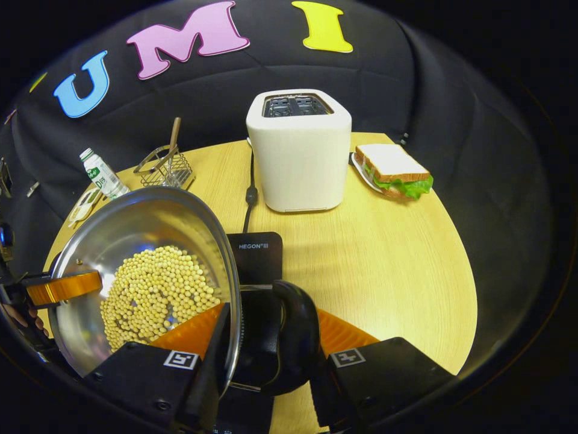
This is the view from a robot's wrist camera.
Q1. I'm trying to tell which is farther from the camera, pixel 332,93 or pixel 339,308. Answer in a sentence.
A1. Of pixel 332,93 and pixel 339,308, the one sitting further away is pixel 332,93.

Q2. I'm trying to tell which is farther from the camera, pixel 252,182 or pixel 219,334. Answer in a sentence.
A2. Of pixel 252,182 and pixel 219,334, the one sitting further away is pixel 252,182.

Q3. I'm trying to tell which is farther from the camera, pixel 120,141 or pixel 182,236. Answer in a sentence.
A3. Of pixel 120,141 and pixel 182,236, the one sitting further away is pixel 120,141.

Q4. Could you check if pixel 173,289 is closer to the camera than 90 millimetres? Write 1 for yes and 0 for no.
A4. 0

